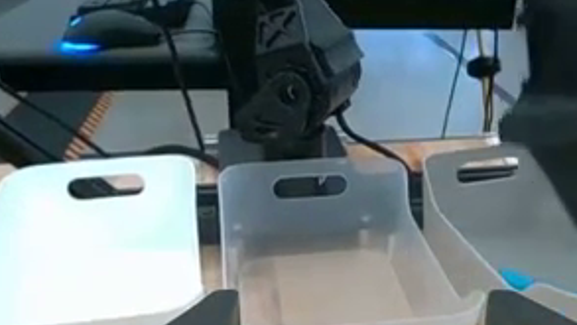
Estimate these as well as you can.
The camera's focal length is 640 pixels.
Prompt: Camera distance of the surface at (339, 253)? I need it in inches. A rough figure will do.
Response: 20

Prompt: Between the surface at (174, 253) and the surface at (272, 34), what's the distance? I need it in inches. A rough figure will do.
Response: 7

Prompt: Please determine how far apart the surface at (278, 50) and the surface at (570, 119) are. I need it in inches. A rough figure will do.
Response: 8

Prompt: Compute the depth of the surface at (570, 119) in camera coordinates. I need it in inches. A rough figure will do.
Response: 14

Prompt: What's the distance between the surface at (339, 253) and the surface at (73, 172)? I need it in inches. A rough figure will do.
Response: 8

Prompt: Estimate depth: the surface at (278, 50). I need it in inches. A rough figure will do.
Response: 19

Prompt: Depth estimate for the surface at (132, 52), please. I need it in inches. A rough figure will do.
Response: 32

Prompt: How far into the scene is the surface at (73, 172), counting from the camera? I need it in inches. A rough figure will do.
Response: 19

